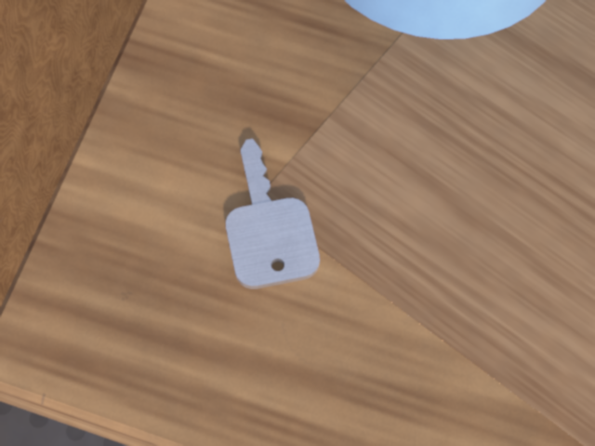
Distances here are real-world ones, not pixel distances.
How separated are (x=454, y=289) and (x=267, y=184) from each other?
0.06 meters

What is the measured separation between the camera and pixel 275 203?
0.30 meters

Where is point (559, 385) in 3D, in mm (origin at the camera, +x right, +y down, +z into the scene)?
(74, 46, 284)

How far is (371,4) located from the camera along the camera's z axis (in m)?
0.32

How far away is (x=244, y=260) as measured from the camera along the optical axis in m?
0.29

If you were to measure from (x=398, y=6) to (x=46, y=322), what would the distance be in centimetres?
14.3

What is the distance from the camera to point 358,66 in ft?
1.05

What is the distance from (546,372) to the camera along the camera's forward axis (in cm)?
28.5

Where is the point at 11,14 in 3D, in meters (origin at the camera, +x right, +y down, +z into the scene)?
(-0.209, -0.153, 0.736)

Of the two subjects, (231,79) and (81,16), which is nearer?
(231,79)

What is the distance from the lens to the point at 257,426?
0.28m

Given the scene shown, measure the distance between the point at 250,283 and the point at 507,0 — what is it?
118 millimetres

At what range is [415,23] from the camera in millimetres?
318

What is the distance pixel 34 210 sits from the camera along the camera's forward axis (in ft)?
3.00

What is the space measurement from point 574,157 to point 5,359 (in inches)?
7.07

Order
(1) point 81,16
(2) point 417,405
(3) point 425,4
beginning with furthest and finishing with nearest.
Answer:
(1) point 81,16, (3) point 425,4, (2) point 417,405

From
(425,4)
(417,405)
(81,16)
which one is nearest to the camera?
(417,405)

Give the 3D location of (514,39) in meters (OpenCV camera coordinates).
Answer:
(0.070, -0.059, 0.325)

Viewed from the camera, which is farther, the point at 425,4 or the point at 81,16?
the point at 81,16

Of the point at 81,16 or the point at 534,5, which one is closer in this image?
the point at 534,5

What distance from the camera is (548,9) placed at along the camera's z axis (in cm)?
33.0

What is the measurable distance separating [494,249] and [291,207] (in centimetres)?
6.1
